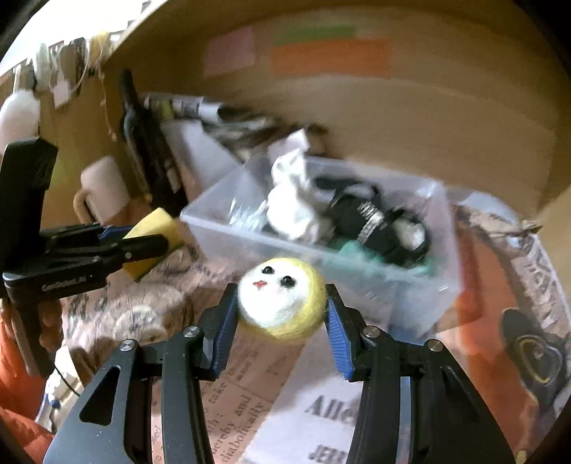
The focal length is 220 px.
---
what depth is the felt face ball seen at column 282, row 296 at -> 3.8 inches.
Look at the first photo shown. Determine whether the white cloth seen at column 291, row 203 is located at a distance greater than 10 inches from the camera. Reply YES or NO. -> NO.
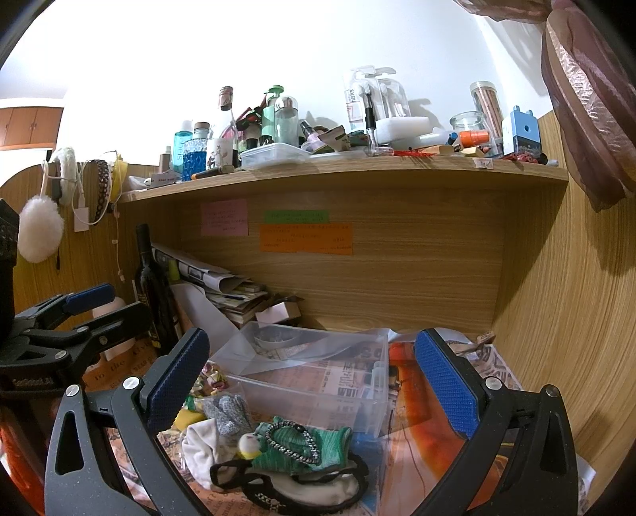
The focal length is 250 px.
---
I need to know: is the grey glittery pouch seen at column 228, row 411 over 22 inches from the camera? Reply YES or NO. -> NO.
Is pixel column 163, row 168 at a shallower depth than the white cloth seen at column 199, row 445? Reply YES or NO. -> NO.
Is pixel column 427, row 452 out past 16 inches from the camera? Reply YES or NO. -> NO.
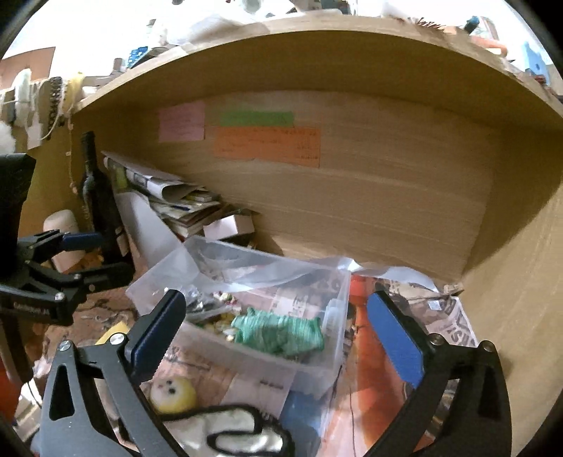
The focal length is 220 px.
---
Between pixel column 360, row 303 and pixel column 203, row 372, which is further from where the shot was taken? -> Pixel column 360, row 303.
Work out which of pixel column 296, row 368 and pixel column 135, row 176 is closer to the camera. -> Pixel column 296, row 368.
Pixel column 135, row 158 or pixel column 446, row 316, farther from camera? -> Pixel column 135, row 158.
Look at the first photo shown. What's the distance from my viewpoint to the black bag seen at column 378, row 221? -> 6.6 inches.
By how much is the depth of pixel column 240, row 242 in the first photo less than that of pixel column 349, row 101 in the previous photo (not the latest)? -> 7.5 inches.
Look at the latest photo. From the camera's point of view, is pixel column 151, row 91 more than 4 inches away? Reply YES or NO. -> YES.
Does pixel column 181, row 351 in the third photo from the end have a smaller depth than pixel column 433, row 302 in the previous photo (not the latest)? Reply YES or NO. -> YES.
